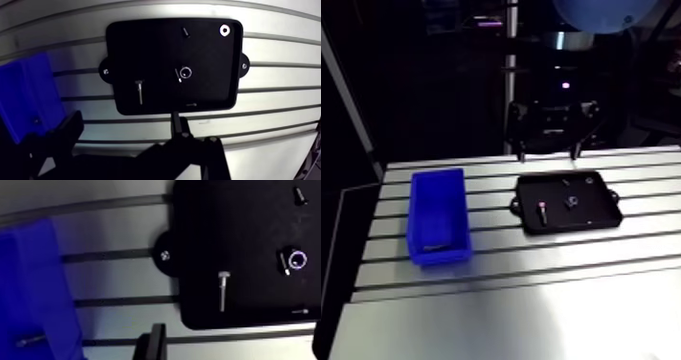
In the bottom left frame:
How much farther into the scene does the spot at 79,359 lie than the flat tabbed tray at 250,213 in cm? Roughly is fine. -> 4
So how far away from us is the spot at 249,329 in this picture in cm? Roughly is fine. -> 31
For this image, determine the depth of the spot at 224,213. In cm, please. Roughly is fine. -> 27
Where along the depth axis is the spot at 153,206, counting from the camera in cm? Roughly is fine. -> 27
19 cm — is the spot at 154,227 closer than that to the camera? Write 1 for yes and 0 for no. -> 0
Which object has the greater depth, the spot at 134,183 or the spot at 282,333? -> spot at 282,333
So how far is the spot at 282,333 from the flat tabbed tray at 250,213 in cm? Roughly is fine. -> 14
